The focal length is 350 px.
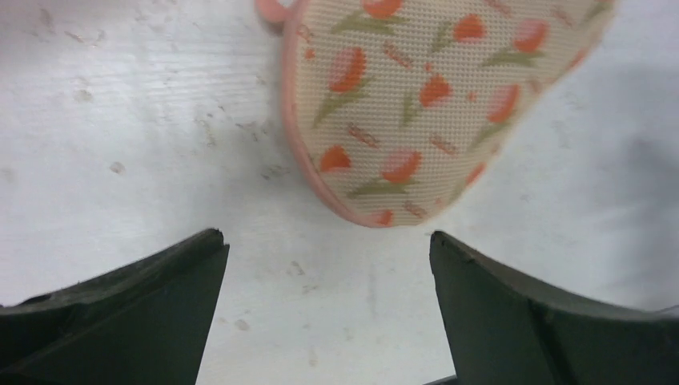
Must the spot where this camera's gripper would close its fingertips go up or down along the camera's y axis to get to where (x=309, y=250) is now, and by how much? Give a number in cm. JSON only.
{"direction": "down", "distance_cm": 2.5}

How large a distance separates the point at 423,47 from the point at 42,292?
0.291 metres

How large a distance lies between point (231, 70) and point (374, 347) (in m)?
0.257

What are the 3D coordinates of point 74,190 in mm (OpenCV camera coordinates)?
(-167, -4, 217)

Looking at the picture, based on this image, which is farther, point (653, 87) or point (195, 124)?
point (653, 87)

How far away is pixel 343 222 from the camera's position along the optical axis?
0.277 m

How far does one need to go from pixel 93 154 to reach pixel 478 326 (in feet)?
0.774

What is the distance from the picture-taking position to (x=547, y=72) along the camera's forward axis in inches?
9.66

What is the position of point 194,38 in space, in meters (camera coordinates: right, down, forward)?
(-0.091, -0.101, 0.219)

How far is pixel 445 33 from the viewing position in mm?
216

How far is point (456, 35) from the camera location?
0.218 metres

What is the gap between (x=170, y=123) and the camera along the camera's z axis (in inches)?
8.88

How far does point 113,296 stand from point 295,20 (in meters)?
0.167

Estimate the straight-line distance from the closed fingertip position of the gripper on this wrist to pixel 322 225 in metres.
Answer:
0.123

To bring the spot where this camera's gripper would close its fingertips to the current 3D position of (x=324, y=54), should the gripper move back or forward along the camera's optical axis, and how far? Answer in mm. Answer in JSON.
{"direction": "forward", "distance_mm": 48}

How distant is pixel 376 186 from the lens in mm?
228

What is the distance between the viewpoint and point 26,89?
0.654ft

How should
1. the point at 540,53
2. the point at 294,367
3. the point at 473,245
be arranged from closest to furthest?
the point at 540,53 < the point at 294,367 < the point at 473,245

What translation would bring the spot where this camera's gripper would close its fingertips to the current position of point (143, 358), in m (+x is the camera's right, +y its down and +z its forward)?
(-0.044, 0.024, -0.063)

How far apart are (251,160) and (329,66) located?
0.088 metres

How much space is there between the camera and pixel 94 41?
0.669ft

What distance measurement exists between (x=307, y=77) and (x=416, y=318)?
236 millimetres

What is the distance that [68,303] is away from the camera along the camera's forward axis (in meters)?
0.068

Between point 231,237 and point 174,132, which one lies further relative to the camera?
point 231,237

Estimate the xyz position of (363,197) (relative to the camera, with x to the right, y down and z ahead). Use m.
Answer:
(0.017, 0.001, 0.228)

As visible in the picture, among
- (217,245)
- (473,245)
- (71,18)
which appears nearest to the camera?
(217,245)
